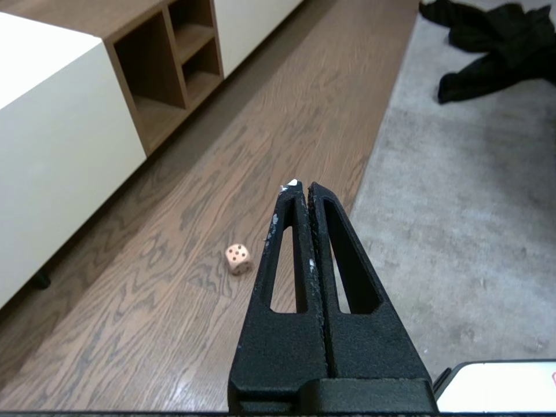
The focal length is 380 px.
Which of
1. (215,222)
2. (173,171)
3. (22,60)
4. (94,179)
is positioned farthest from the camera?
(173,171)

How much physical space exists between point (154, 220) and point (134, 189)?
0.415 feet

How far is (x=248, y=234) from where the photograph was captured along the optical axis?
90.3cm

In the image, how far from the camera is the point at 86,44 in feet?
2.182

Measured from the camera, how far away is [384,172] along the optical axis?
1014 mm

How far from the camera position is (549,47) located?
4.150 feet

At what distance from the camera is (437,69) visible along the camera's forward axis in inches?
51.75

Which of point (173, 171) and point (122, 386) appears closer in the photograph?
point (122, 386)

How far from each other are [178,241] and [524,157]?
0.936m

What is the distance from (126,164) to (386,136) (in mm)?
703

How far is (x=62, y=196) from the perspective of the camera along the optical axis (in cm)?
71.6

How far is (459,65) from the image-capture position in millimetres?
1326

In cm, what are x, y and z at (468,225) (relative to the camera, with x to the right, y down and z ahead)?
(44.6, 3.9, 90.2)

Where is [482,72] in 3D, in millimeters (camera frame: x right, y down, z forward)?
(648, -435, 1227)

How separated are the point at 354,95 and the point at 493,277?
2.269ft

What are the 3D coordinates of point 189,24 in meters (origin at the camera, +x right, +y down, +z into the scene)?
(-0.233, -0.476, 0.987)

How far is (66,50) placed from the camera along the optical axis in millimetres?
653

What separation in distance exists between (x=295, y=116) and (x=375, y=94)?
28.0 cm

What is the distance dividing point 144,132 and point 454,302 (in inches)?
30.36

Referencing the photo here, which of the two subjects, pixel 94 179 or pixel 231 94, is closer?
pixel 94 179

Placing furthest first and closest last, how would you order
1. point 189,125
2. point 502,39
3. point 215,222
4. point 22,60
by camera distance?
point 502,39 → point 189,125 → point 215,222 → point 22,60

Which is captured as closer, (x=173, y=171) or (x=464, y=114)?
(x=173, y=171)

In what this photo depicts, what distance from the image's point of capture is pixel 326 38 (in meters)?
1.460
